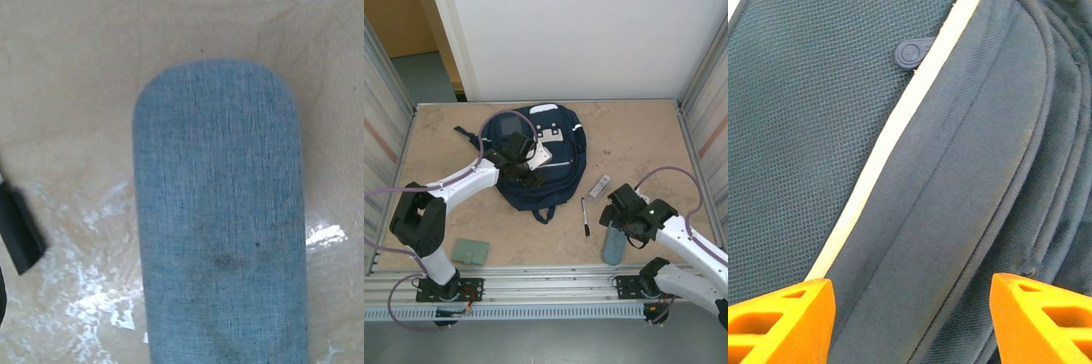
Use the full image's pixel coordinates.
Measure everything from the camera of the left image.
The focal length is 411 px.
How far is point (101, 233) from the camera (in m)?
0.185
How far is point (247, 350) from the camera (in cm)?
14.5
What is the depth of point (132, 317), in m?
0.188
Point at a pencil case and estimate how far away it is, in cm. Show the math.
Pixel: (220, 198)
Edges: (139, 226), (304, 220)
Span in the image = sqrt((304 - 139)^2 + (226 - 220)^2) = 165 px
Physical span: about 5.8 cm
Depth = focal length * physical span / span in the image = 411 * 5.8 / 165 = 14.4 cm
